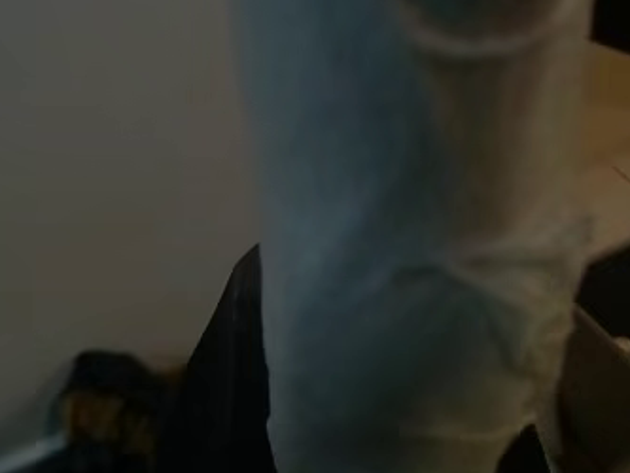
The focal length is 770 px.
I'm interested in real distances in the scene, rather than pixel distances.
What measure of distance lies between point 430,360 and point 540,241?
0.041ft

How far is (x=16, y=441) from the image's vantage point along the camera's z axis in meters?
0.666

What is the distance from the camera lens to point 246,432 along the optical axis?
6.9 cm

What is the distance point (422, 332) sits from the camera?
0.196 ft

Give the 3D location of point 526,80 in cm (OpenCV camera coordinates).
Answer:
(1.5, -1.1, 5.4)

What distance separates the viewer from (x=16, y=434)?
66.0 centimetres

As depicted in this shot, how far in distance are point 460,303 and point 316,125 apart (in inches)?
0.68

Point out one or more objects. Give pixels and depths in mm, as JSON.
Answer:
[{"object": "white handle", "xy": [411, 163], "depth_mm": 55}]

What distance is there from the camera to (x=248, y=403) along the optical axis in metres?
0.071

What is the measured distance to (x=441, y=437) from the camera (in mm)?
63

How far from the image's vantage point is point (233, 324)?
0.259 feet

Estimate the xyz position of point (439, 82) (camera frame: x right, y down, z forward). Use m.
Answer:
(0.008, -0.010, 0.052)

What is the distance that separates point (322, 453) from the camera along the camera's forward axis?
0.062 m
